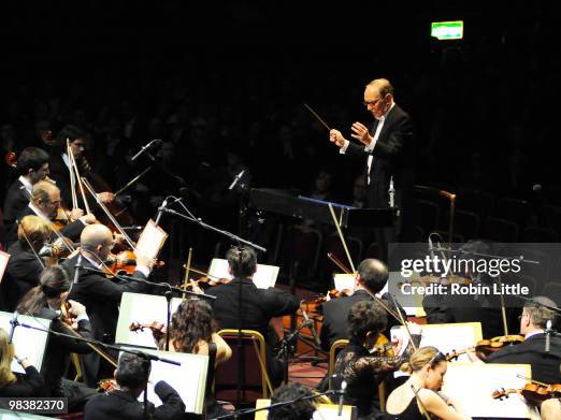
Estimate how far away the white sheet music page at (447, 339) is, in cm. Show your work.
Opposite edges: (420, 339), (482, 336)
Actual size parallel to the image plane ≈ 36.7 cm
Size in the image = √((482 - 420)² + (339 - 336)²) = 62 px
Focal length ≈ 2200 px
Distance = focal length · actual size / size in the image = 2200 · 36.7 / 62 = 1302.3 cm
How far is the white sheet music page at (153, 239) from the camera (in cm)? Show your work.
Opposite edges: (154, 222), (137, 255)
Actual size parallel to the image plane ≈ 24.5 cm
Size in the image = √((154 - 137)² + (255 - 222)²) = 37 px
Distance = focal length · actual size / size in the image = 2200 · 24.5 / 37 = 1456.8 cm
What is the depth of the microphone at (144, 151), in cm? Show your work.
Opposite edges: (129, 159), (161, 140)
Actual size parallel to the image plane ≈ 29.5 cm
Size in the image = √((161 - 129)² + (159 - 140)²) = 37 px
Distance = focal length · actual size / size in the image = 2200 · 29.5 / 37 = 1754.1 cm
